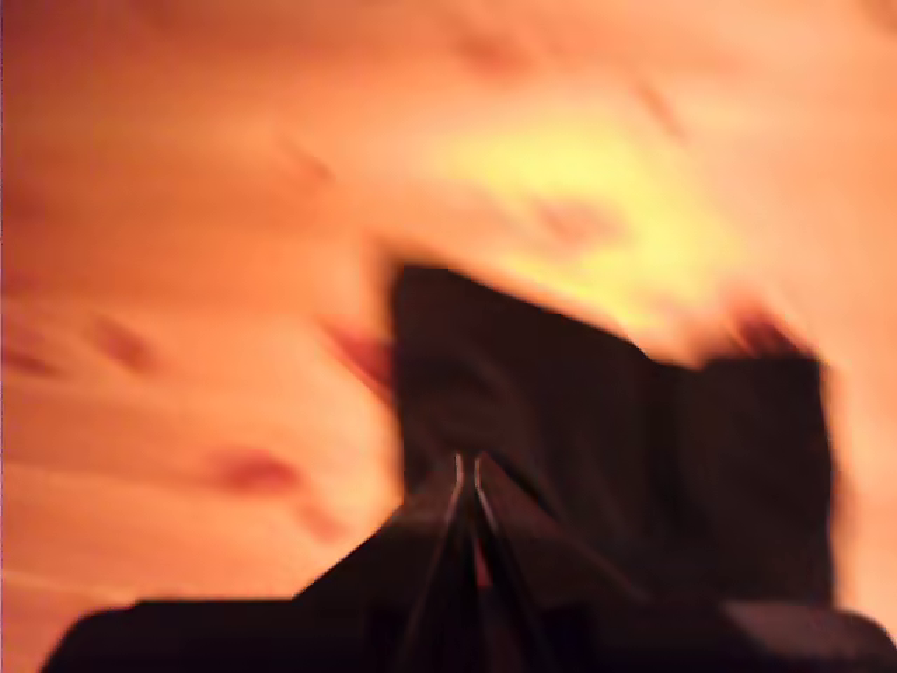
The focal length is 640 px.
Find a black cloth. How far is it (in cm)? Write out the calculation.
Pixel: (690, 476)
Edge pixels: (395, 395), (830, 500)
Size in pixels = √((830 − 395)² + (500 − 395)²) = 447 px
Actual size ≈ 20.3 cm
Distance = focal length × actual size / size in pixels = 640 × 20.3 / 447 = 29.1 cm
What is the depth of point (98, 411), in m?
0.33
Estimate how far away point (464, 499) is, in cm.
11.6
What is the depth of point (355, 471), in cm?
30.4
